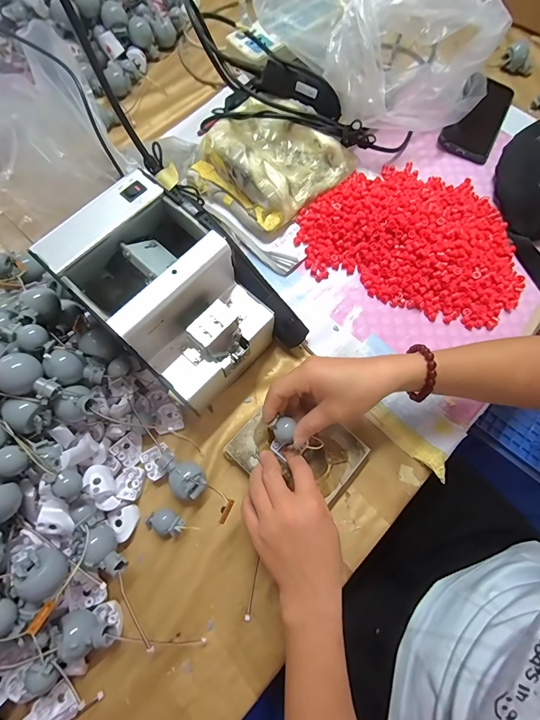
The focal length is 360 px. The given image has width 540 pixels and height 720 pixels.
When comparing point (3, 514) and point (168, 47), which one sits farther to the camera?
point (168, 47)

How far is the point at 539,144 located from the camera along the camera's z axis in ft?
1.723

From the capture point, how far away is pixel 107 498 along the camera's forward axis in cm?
36.9

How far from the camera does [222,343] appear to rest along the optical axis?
35.4cm

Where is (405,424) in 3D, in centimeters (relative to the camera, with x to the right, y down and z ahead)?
(15.6, 7.5, 41.9)

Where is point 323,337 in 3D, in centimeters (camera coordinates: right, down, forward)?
(6.6, -2.8, 45.0)

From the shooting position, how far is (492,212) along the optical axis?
514 millimetres

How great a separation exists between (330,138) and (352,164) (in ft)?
0.167

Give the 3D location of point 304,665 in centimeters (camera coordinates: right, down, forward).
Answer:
(2.6, 23.5, 27.9)

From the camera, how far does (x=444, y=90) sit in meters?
0.555

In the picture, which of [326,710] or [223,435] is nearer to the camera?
[326,710]

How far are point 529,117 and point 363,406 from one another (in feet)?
2.084

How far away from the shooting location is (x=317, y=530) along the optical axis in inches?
11.79

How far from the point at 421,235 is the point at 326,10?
1.086 feet

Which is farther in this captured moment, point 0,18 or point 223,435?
point 0,18

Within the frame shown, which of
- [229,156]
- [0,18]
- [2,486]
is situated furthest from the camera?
[0,18]

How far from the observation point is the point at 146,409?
1.317ft

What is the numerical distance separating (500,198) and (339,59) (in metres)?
0.294

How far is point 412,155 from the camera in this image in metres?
0.560

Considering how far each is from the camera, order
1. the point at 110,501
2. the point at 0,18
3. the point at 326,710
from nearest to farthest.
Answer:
1. the point at 326,710
2. the point at 110,501
3. the point at 0,18

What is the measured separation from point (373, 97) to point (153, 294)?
400 millimetres

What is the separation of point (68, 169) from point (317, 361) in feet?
1.226

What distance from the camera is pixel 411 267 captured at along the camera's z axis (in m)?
0.461
